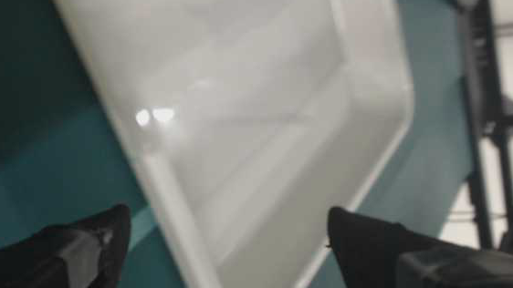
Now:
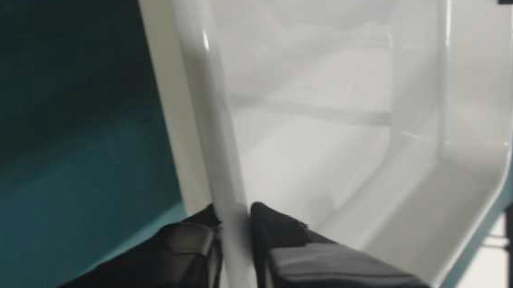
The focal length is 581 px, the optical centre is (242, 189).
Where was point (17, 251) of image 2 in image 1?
[85, 195]
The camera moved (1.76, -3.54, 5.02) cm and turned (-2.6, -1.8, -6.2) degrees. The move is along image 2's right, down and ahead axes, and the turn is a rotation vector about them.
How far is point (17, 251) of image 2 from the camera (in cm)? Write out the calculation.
Match in image 1: (85, 195)
Lens distortion: small
Corrected for the turn = (85, 195) rotated by (2.6, 1.8, 6.2) degrees = (106, 153)
Shift in y = 153 − 251 = -98 px
Pixels from centre = 153 − 189 = -36 px
Depth = (focal length × move down − pixels from centre × move ahead) ÷ shift = (581 × (-3.54) − (-36) × 5.02) ÷ (-98) = (-2056.74 − (-180.72)) ÷ (-98) = -1876.02 ÷ (-98) = 19.1 cm
